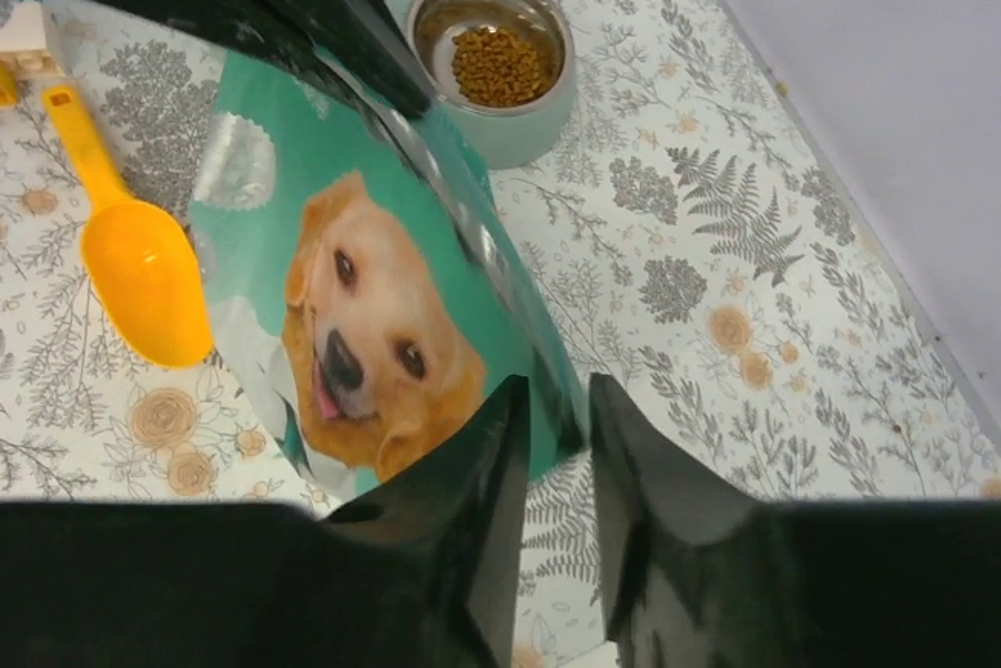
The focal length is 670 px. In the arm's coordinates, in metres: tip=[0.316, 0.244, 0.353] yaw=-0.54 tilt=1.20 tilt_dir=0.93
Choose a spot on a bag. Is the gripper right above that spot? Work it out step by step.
Bag: pixel (376, 314)
Where the gripper would land: (439, 477)
Gap right in the picture ≈ -0.043 m
Gap up in the picture ≈ 0.035 m
Picture right, in the arm's axes = (cos(yaw), sin(yaw)) = (cos(-0.54), sin(-0.54)) = (0.858, -0.514)
Picture up, in the arm's axes = (-sin(yaw), cos(yaw)) = (0.514, 0.858)
Move = gap right × picture right + gap up × picture up = -0.043 × (0.858, -0.514) + 0.035 × (0.514, 0.858) = (-0.019, 0.052) m
Goal = tip + move = (0.316, 0.244) + (-0.019, 0.052) = (0.297, 0.296) m
Length of the move = √((-0.019)² + 0.052²) = 0.055 m
Lined up (within 0.02 m)? 0.055 ≥ 0.02, so no
